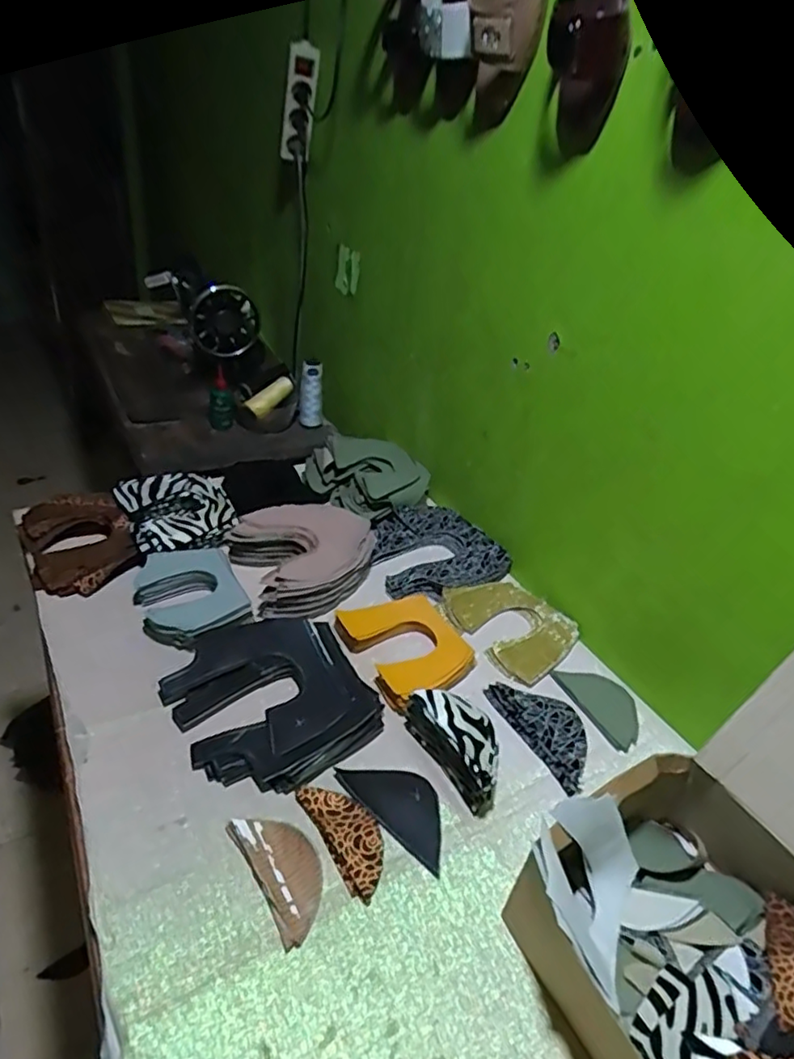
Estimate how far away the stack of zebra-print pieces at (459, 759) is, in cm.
64.0
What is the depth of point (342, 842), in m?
0.572
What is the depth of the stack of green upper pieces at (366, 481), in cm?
103.4
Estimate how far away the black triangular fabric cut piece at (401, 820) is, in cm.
61.0
